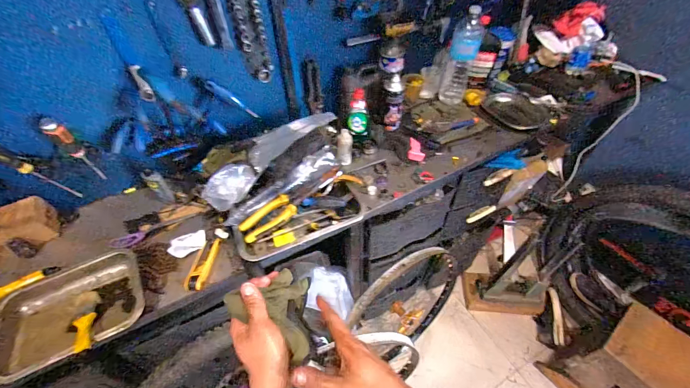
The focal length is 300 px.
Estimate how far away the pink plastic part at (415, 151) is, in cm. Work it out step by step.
Opposite edges: (413, 138), (413, 161)
True span across the line of sight ≈ 7.3 cm
Apparent span = 161 − 138 = 23 px
Depth = focal length × true span / apparent span = 300 × 7.3 / 23 = 95.2 cm
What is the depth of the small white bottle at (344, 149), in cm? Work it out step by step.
Opposite edges: (344, 128), (344, 165)
True span across the line of sight ≈ 10.9 cm
Apparent span = 165 − 128 = 37 px
Depth = focal length × true span / apparent span = 300 × 10.9 / 37 = 88.4 cm
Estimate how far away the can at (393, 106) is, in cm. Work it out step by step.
Opposite edges: (394, 73), (393, 131)
True span across the line of sight ≈ 18.2 cm
Apparent span = √((394 − 393)² + (131 − 73)²) = 58 px
Depth = focal length × true span / apparent span = 300 × 18.2 / 58 = 94.1 cm
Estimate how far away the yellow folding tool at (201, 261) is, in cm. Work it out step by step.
Opposite edges: (216, 237), (191, 290)
True span across the line of sight ≈ 13.4 cm
Apparent span = √((216 − 191)² + (290 − 237)²) = 59 px
Depth = focal length × true span / apparent span = 300 × 13.4 / 59 = 68.1 cm
